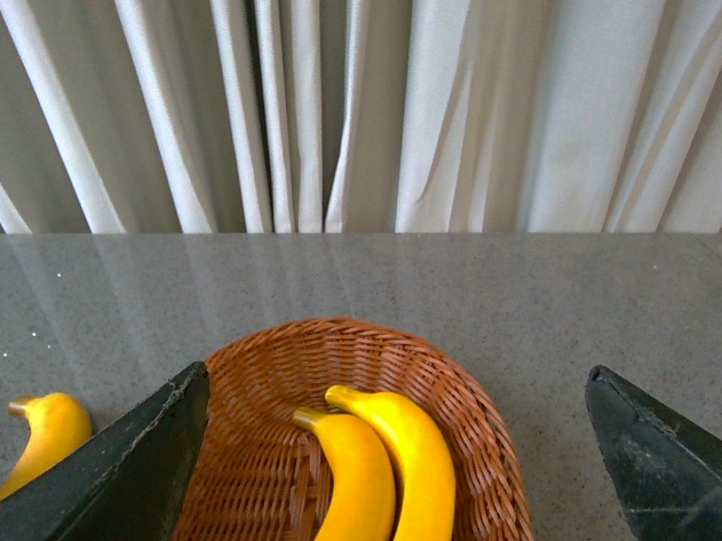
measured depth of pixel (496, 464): 10.4 in.
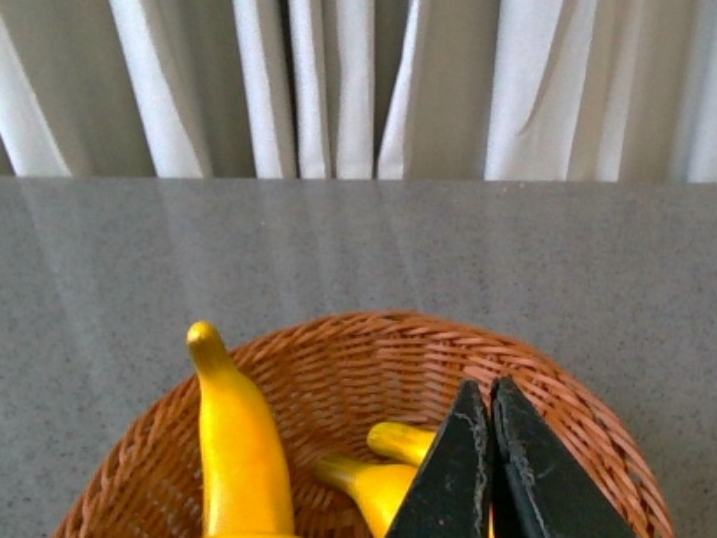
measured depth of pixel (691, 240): 20.8 in.
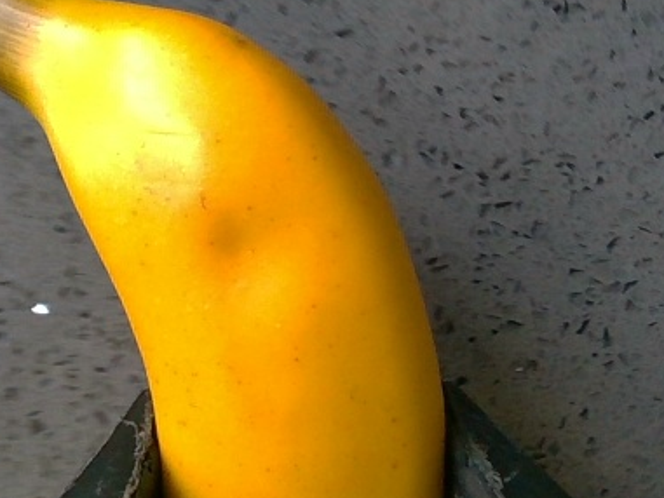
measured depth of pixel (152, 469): 3.1 in.
